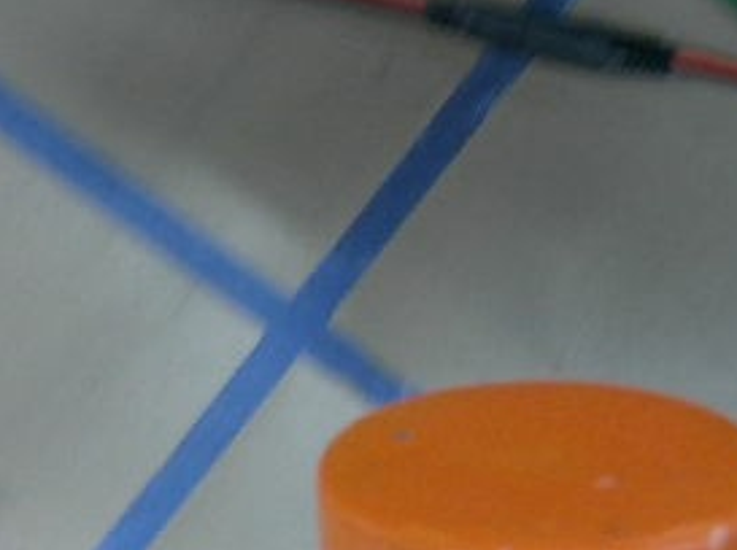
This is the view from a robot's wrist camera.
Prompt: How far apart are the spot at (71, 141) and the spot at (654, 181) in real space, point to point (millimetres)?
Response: 141 millimetres.

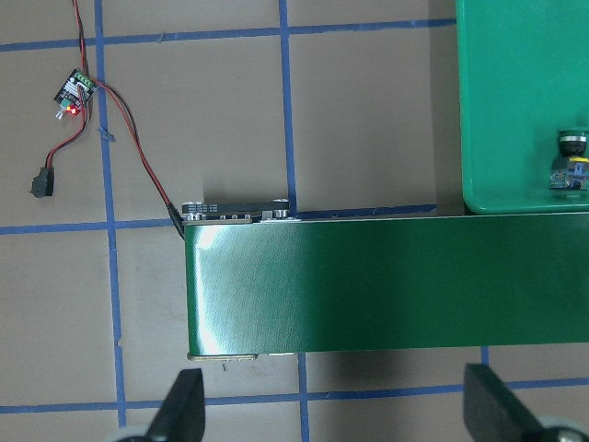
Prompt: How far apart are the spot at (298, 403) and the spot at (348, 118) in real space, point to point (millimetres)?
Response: 380 millimetres.

